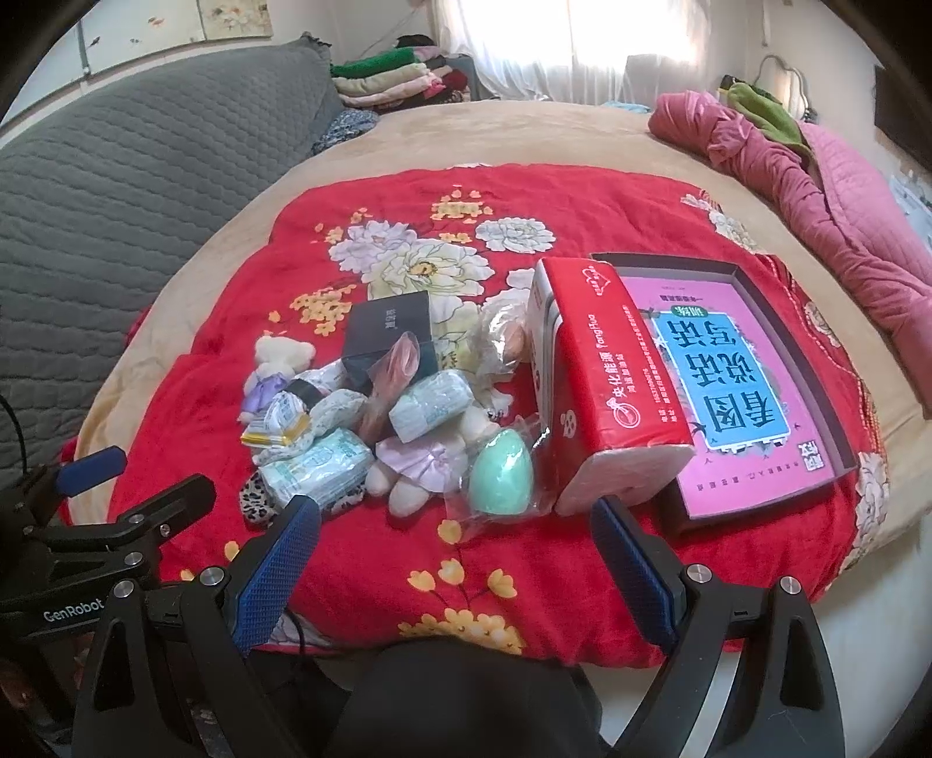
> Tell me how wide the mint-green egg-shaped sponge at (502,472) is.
Around 38 mm across.
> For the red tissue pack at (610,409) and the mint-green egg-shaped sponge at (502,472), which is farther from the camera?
The mint-green egg-shaped sponge sits farther back.
